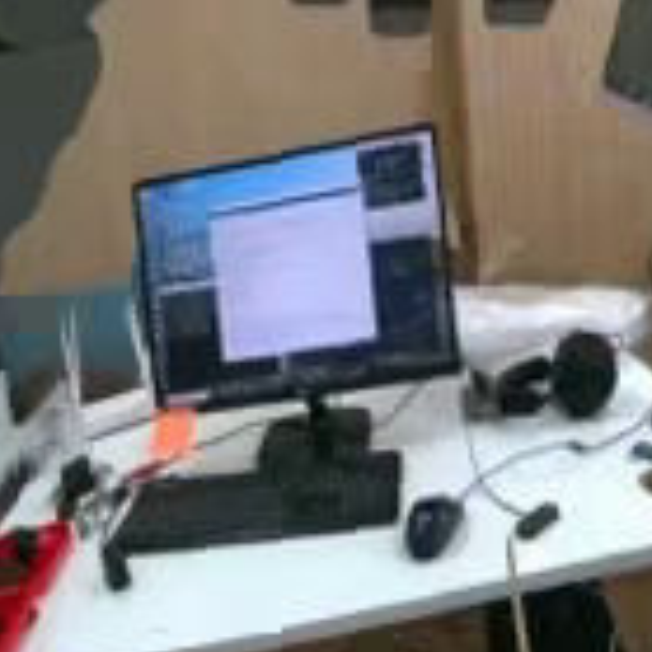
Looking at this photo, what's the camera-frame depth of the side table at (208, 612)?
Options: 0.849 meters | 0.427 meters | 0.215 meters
0.849 meters

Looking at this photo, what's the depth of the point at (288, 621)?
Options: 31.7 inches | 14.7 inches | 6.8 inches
31.7 inches

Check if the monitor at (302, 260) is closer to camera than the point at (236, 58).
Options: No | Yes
Yes

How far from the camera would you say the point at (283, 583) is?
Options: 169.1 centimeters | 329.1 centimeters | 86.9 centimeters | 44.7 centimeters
86.9 centimeters

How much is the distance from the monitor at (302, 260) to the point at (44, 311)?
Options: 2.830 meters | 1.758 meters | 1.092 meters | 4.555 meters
1.758 meters

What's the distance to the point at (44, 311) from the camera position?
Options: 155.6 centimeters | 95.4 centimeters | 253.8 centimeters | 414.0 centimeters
253.8 centimeters

